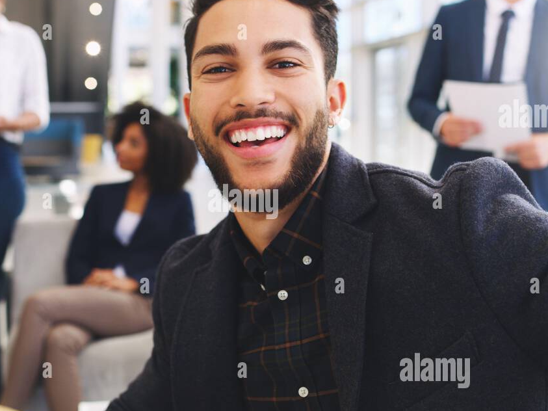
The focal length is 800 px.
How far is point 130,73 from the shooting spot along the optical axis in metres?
25.2

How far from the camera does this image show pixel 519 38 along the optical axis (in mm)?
2455

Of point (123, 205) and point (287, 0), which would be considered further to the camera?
point (123, 205)

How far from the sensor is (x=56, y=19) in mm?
13761

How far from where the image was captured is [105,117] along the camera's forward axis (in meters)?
15.7

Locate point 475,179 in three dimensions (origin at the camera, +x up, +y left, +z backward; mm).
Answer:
(31, -242, -970)

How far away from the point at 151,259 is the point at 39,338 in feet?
1.90

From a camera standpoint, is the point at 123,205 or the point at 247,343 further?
the point at 123,205

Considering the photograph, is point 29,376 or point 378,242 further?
point 29,376

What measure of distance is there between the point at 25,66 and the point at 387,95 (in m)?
9.07

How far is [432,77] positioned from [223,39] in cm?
167

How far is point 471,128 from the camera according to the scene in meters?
2.36

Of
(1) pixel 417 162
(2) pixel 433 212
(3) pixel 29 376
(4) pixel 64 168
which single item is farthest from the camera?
(4) pixel 64 168

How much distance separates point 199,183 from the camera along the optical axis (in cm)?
1248

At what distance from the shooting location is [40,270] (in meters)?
3.27

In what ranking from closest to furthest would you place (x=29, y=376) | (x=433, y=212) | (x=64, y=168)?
1. (x=433, y=212)
2. (x=29, y=376)
3. (x=64, y=168)

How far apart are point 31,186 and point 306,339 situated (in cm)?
1217

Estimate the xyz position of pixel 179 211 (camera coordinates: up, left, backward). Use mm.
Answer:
(-23, 383, -3233)

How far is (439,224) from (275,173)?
23 cm

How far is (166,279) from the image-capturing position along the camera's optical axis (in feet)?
4.11

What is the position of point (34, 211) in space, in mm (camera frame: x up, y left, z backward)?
(-73, 2849, -9407)

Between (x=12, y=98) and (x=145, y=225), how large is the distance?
0.78m

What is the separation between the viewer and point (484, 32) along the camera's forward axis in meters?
2.46
